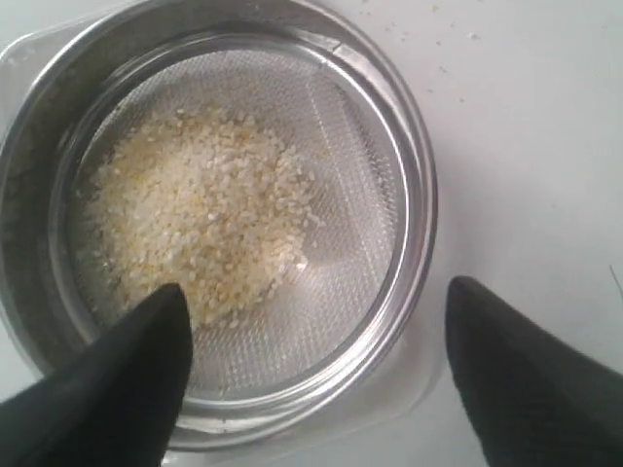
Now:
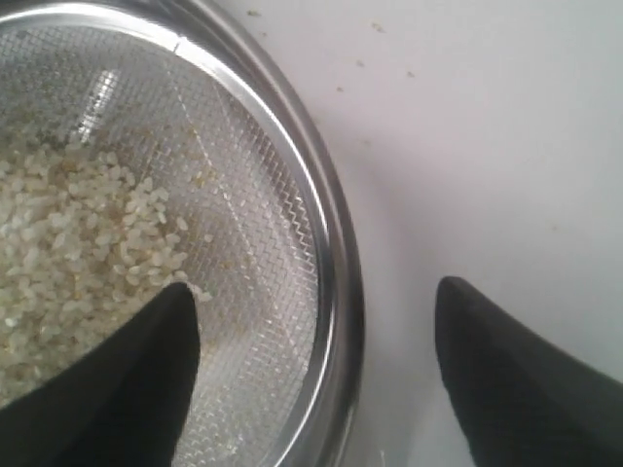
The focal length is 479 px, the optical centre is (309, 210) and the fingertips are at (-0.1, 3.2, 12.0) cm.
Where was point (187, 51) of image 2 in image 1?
[326, 71]
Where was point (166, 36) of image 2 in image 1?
[315, 61]
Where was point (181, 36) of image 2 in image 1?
[325, 61]
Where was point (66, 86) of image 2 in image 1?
[241, 89]
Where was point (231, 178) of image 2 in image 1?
[341, 157]
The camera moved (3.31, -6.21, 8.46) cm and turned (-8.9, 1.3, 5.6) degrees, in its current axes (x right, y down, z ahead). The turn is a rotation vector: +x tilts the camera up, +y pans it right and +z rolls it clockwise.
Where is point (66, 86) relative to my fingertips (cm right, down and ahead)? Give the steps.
Same point in image 1: (241, 89)
Lens distortion: small
Without the rotation = (241, 89) rotated by (8.9, -1.3, -5.6) degrees = (210, 14)
Disparity in x = 210 - 66 = 144 px
Pixels from centre = 210 - 309 = -99 px
Depth = (focal length * move right - pixels from centre * move ahead) / disparity = (479 * 3.31 - (-99) * 8.46) / 144 = (1585.49 - (-837.54)) / 144 = 2423.03 / 144 = 16.8 cm
Right of the camera = (x - centre x) * depth / focal length = (66 - 309) * 16.8 / 479 = -8.5 cm
Down from the camera = (y - centre y) * depth / focal length = (86 - 210) * 16.8 / 479 = -4.3 cm
From the fingertips = (right, down, depth) - fingertips = (-8.5, -4.3, 16.8) - (-0.1, 3.2, 12.0) = (-8.4, -7.5, 4.8) cm
Is that point where the fingertips would close? no
